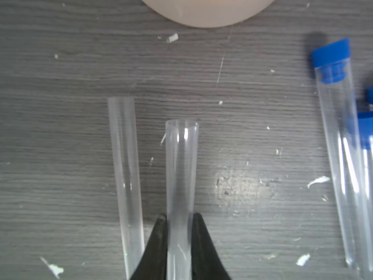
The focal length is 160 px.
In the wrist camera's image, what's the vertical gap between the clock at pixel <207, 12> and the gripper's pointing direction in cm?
10.7 cm up
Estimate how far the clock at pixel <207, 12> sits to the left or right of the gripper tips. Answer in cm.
1.9 cm right
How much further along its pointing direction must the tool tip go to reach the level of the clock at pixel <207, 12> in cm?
4.9 cm
